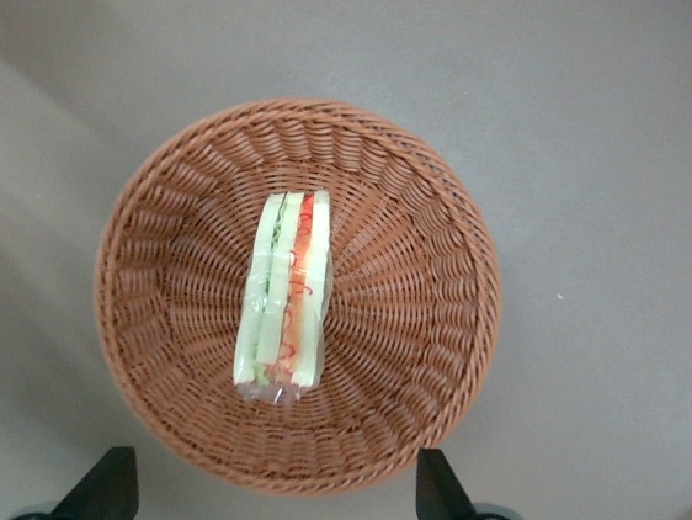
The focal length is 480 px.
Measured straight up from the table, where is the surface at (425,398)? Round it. Its height is 4 cm.
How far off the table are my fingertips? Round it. The drop is 24 cm.
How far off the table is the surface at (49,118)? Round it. It's 0 cm up.
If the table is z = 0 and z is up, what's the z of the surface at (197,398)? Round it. It's 2 cm up.
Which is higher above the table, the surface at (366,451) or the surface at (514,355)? The surface at (366,451) is higher.
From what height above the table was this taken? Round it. It's 39 cm up.
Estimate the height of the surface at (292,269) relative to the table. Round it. It's 9 cm up.
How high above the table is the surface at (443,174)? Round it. It's 5 cm up.
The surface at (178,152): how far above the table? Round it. Its height is 6 cm.
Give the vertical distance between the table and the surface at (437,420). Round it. Its height is 6 cm.
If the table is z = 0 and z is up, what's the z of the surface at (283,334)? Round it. It's 12 cm up.
